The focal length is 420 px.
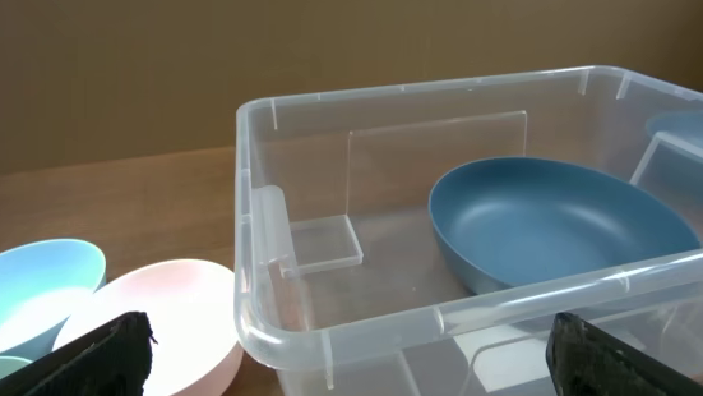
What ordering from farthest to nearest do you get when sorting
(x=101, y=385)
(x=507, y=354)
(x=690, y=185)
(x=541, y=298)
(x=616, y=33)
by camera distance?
(x=616, y=33)
(x=690, y=185)
(x=507, y=354)
(x=541, y=298)
(x=101, y=385)

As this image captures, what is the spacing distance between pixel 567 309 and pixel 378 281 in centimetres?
20.9

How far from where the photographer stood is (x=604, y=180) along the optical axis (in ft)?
1.247

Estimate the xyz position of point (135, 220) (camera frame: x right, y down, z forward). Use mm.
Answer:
(-236, 24, 453)

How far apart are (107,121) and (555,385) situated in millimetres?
608

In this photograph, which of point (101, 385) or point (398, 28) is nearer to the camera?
point (101, 385)

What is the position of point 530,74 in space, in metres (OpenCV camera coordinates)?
(0.179, -0.124, 0.410)

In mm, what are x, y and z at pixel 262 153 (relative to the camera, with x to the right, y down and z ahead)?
(-80, -40, 370)

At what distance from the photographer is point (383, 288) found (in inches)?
13.93

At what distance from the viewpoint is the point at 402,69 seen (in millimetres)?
603

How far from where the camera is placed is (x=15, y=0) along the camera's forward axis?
0.460 metres

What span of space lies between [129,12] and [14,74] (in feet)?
0.531

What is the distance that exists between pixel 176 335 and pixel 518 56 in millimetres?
598

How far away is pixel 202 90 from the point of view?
556 mm

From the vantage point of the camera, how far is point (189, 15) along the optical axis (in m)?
0.506

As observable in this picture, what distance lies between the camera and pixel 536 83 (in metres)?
0.411

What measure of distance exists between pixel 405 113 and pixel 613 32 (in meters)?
0.479

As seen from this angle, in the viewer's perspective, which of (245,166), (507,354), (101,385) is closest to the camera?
(101,385)

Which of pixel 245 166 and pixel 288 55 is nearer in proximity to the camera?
pixel 245 166

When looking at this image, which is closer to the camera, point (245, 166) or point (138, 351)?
point (138, 351)

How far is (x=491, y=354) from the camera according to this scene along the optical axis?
196mm

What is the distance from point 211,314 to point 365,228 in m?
0.174

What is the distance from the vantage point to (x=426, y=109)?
0.396 meters
